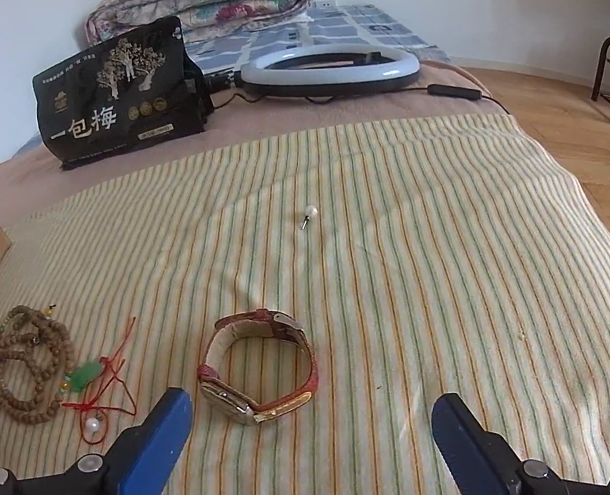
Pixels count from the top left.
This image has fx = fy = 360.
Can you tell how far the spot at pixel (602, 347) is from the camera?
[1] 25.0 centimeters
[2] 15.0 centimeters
2
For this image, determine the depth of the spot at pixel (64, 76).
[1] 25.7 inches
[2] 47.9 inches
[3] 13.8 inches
3
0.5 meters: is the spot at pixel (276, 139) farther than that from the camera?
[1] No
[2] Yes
1
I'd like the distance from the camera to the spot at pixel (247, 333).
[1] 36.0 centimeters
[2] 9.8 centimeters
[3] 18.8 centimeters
3
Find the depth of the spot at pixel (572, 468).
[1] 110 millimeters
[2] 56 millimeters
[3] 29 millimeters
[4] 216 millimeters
1
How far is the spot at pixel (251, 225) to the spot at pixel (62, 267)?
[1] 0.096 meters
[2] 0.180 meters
2
